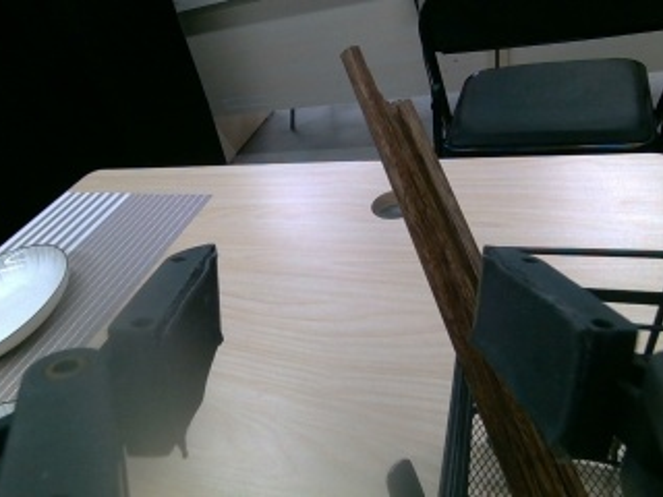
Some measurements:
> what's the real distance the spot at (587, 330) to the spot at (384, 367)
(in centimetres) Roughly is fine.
27 centimetres
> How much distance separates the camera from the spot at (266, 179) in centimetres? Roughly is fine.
57 centimetres
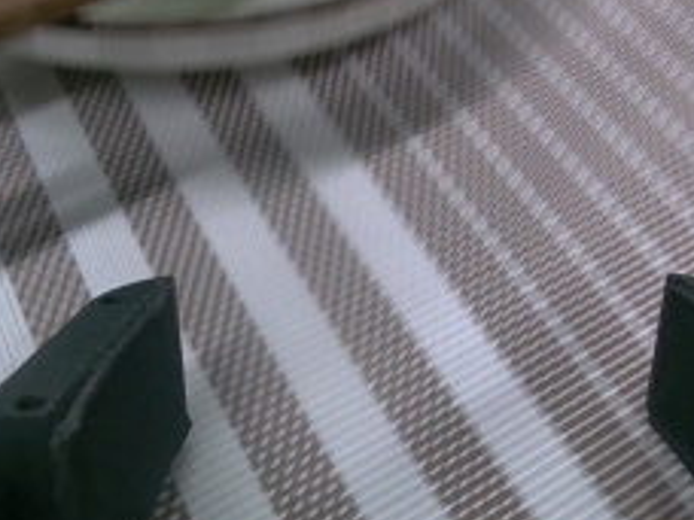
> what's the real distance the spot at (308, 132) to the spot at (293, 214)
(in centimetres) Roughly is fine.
2 centimetres
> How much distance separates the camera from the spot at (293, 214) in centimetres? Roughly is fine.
13 centimetres
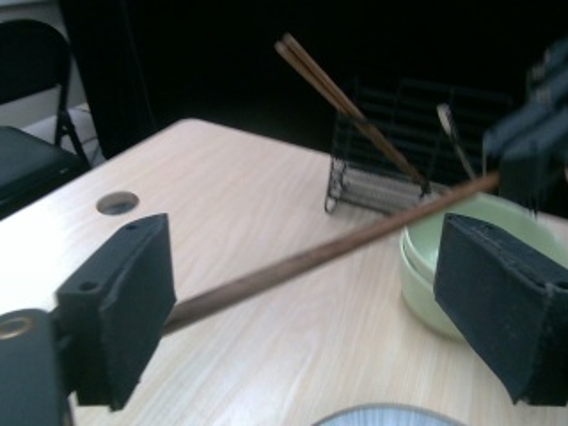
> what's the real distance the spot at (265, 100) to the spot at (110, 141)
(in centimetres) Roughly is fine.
68 centimetres
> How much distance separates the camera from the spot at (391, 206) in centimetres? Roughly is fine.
49 centimetres
